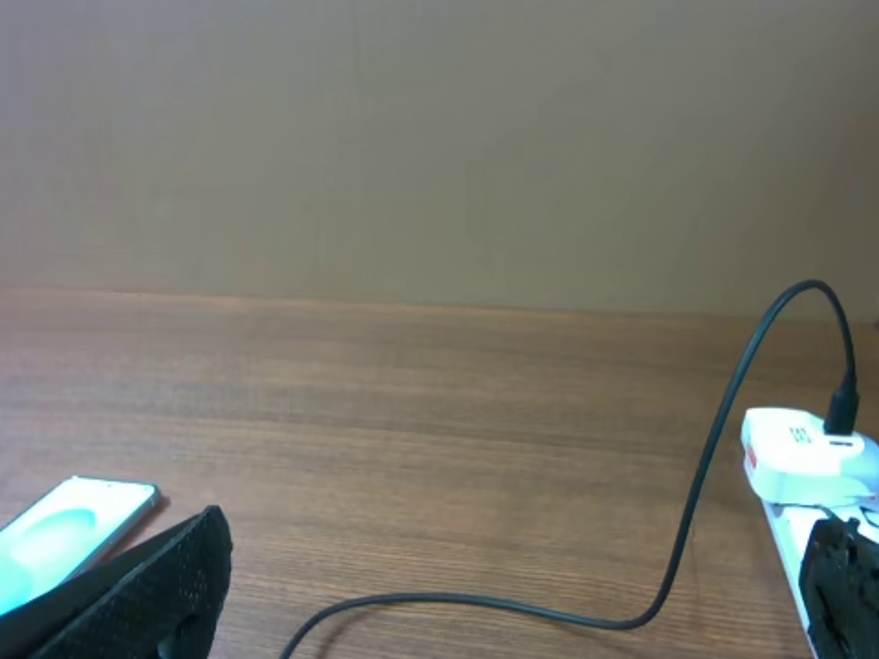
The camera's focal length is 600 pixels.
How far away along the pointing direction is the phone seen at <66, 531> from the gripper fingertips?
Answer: 18.5 centimetres from the fingertips.
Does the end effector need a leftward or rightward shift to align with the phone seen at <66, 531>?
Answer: That's left.
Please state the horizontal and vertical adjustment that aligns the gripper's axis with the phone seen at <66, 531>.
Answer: It's 26.0 centimetres to the left and 17.5 centimetres down.
